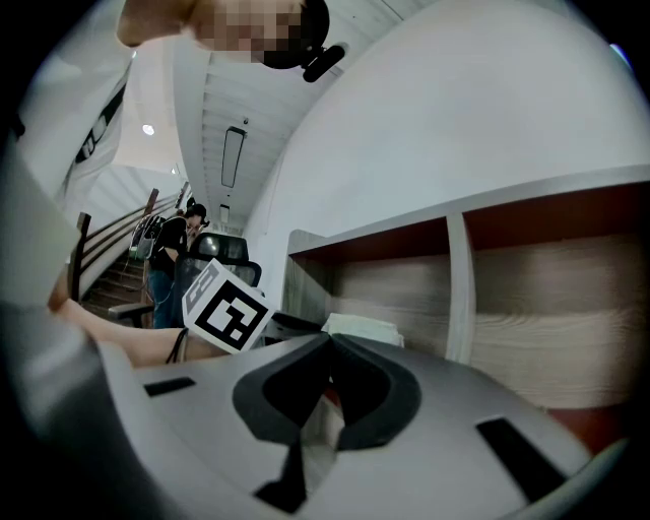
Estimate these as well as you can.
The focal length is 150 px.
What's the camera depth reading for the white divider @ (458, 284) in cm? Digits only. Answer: 8.0
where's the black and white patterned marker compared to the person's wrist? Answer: the marker is right next to the wrist with the dark band on it.
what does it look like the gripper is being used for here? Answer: it seems to be handling something at a shelf, maybe picking up or placing a pale item, though it's not fully clear.
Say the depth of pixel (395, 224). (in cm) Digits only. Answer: 12.8
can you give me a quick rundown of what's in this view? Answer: it's a fisheye indoor view with a gripper up front and a wood-grain shelf with compartments on the right against a white wall. on the left there's an arm by a cube with a square black and white pattern, with an office chair, stairs and a standing person behind it. part of another person with a blurred face shows at the top, under a ceiling with long light fixtures.
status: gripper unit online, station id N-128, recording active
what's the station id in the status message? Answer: the station id is N-128.
